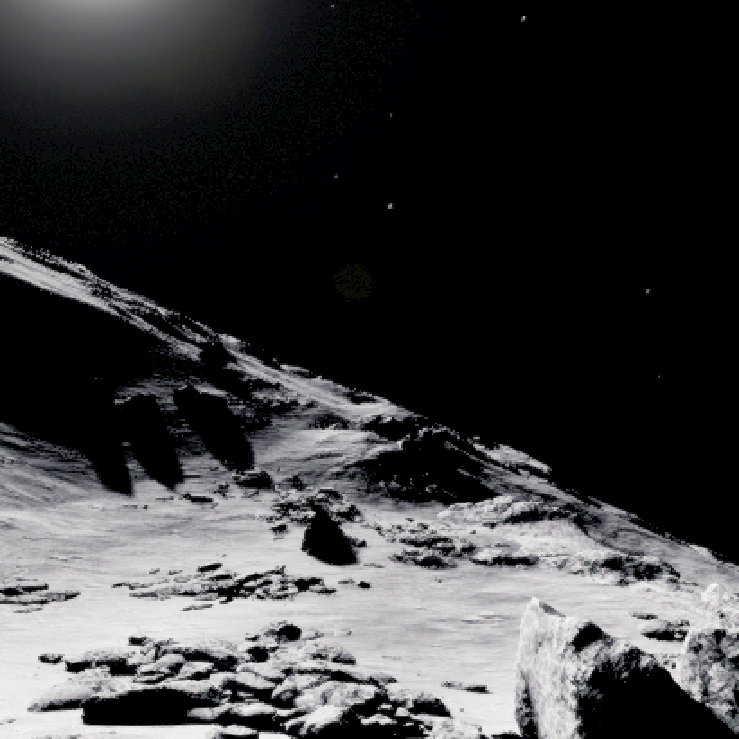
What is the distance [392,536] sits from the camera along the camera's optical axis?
32.5 metres

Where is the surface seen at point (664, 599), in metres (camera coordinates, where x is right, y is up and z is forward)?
(12.84, -10.12, 23.49)

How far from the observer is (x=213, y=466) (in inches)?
1836

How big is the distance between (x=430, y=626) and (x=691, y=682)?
32.7 feet

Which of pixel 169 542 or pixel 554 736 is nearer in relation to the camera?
pixel 554 736

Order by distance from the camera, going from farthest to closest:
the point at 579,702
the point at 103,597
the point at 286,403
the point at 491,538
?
the point at 286,403
the point at 491,538
the point at 103,597
the point at 579,702

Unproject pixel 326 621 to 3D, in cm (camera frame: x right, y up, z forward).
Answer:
(-126, -797, 1788)

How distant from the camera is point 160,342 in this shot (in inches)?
3124

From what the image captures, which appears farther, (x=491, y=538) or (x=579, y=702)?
(x=491, y=538)

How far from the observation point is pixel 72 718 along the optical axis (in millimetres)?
8778

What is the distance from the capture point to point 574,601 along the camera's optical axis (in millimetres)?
22338

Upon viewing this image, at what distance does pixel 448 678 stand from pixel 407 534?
18.5 m

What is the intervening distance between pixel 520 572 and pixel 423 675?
594 inches

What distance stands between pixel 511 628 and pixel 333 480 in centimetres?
2749

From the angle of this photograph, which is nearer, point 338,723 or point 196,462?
point 338,723

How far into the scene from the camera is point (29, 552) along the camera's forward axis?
1052 inches

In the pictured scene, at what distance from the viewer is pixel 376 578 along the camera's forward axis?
2493 centimetres

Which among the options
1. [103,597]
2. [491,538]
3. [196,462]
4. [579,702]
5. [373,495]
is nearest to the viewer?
[579,702]

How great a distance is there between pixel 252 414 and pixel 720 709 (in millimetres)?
56122

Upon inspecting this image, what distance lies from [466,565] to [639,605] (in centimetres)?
851

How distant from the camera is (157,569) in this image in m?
26.5

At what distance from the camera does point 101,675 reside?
1082 cm

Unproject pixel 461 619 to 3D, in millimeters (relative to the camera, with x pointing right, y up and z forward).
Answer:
(3238, -8753, 19349)
